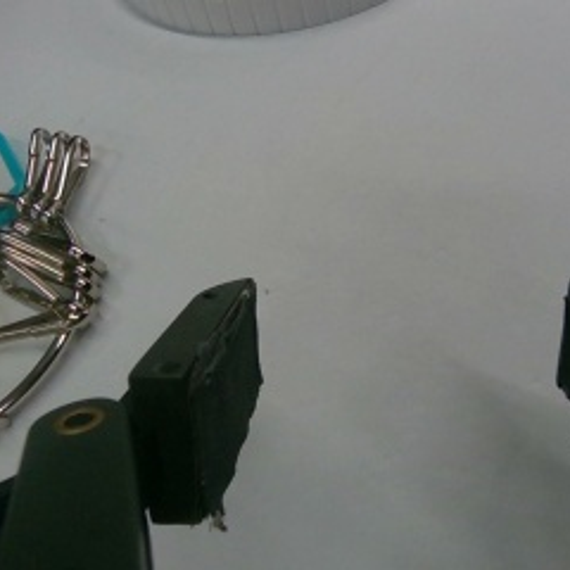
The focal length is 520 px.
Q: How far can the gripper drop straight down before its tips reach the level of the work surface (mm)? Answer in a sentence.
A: The tool tip's height over the work surface is 27mm.
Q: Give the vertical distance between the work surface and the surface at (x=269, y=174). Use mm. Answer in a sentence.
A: The surface at (x=269, y=174) is 0mm above the work surface.
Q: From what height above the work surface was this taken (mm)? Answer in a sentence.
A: The lens's height over the work surface is 126mm.
